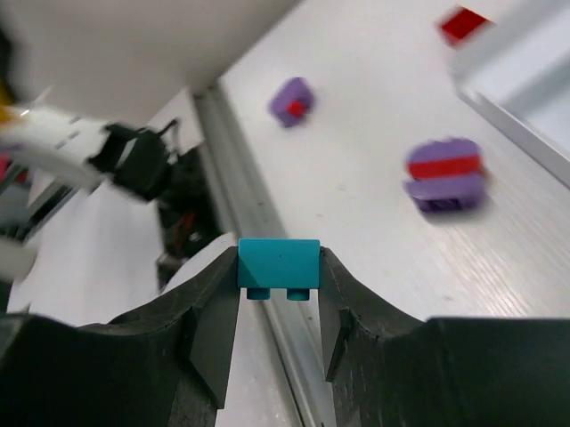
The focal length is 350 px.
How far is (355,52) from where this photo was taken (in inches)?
18.91

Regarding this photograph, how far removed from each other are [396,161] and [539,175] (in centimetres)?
12.8

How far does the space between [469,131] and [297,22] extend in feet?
1.299

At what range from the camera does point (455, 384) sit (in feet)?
0.100

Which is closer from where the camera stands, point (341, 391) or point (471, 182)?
point (341, 391)

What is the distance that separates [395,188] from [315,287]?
0.827 ft

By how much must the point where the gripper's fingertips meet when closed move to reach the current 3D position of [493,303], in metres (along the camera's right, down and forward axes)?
(0.161, 0.053, 0.119)

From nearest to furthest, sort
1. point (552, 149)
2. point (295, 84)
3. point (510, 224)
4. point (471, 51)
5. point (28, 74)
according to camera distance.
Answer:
point (552, 149)
point (510, 224)
point (471, 51)
point (295, 84)
point (28, 74)

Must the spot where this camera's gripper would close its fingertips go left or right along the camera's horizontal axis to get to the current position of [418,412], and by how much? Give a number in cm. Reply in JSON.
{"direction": "right", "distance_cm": 2.0}

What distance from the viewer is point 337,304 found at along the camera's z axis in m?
0.088

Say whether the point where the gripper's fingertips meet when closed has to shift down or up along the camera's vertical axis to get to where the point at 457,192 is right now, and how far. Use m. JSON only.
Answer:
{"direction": "up", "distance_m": 0.034}

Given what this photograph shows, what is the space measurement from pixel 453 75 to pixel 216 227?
0.335 metres

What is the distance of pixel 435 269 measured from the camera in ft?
0.993

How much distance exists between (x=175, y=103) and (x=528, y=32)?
23.57 inches

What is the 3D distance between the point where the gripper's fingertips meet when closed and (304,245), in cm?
1.8

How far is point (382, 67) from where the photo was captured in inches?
17.30

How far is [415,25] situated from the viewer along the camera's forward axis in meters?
0.439

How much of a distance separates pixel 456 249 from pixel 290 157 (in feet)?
0.794

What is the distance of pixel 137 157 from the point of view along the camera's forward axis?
421 mm

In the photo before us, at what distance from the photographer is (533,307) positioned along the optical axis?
25.3cm

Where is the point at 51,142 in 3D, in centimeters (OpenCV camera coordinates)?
(-29.0, -8.2, 41.5)

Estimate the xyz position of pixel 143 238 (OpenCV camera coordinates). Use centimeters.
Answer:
(-24.8, 4.7, 58.0)

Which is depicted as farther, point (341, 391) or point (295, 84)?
point (295, 84)

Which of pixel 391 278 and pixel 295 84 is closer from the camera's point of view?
pixel 391 278

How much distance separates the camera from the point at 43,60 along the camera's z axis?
0.604 metres

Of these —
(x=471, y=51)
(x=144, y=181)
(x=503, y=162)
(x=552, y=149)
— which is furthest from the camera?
(x=144, y=181)

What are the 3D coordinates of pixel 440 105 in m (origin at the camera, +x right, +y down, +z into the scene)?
(0.157, -0.112, 0.369)
